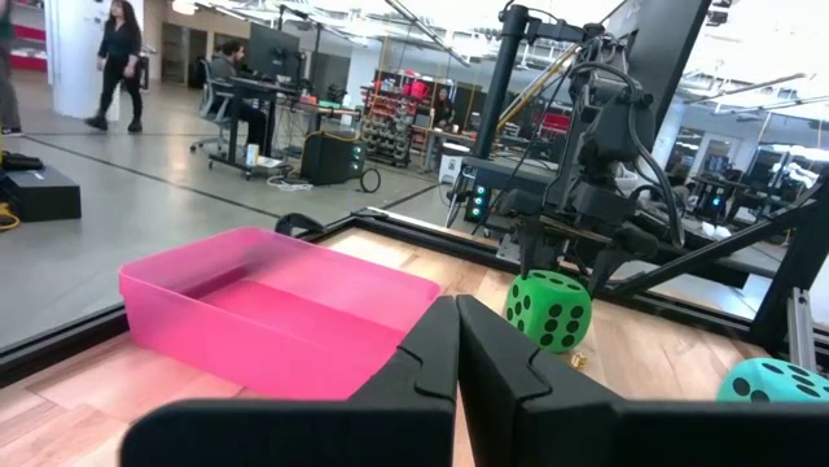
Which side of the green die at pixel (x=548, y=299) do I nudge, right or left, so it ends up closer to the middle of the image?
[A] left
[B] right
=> [B]
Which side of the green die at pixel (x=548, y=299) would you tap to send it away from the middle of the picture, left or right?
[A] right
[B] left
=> [B]
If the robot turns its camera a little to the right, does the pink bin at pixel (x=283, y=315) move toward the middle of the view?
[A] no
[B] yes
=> [A]
